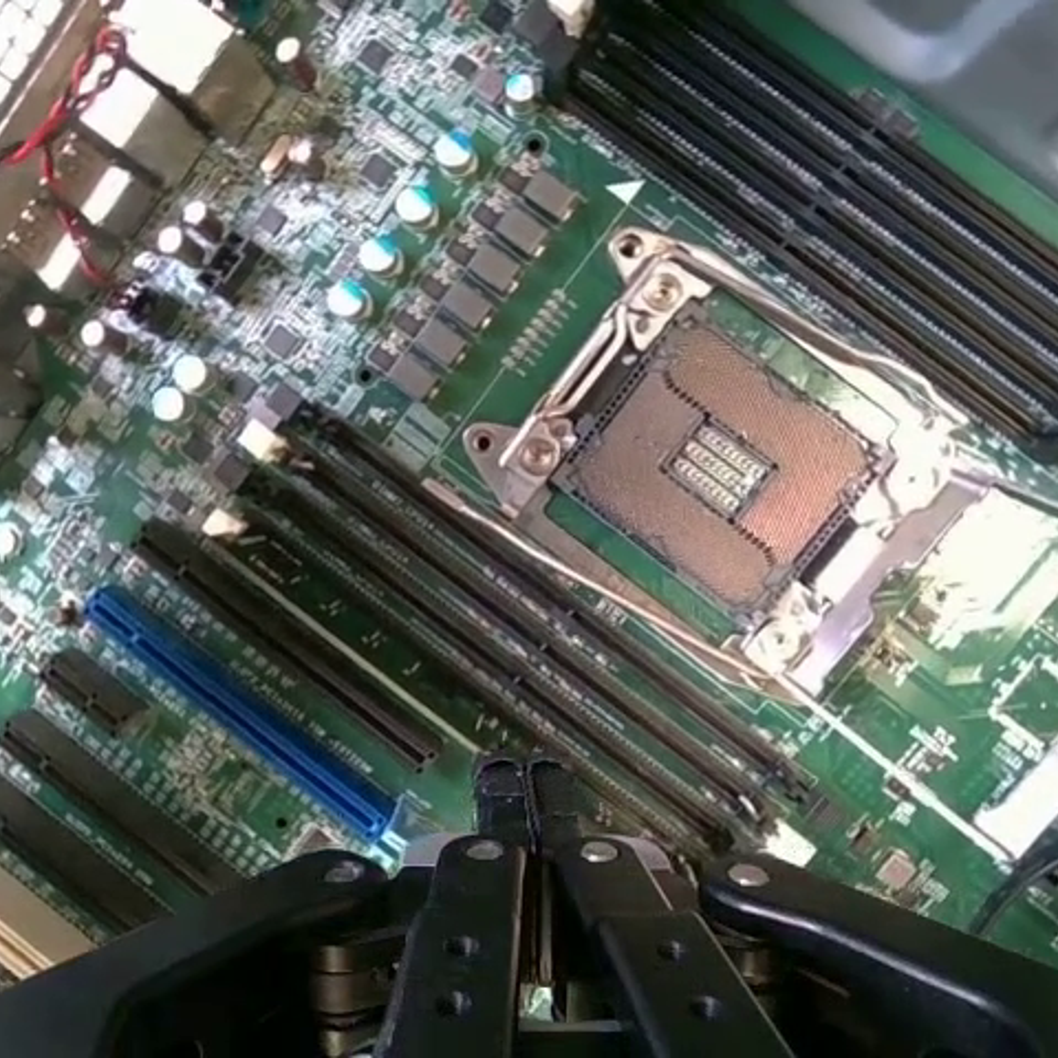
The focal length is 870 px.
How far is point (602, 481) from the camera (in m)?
0.20
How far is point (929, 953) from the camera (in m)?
0.09
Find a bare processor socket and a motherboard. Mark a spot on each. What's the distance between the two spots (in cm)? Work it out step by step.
Bare processor socket: at (713, 452), depth ≈ 20.0 cm
Motherboard: at (307, 373), depth ≈ 21.0 cm
Offset across the image ≈ 9.7 cm
Depth offset = 21.0 − 20.0 = 1.0 cm
Straight-line distance = √(offset across the image² + depth offset²) = √(9.7² + 1.0²) = 9.8 cm
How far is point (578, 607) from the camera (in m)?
0.20
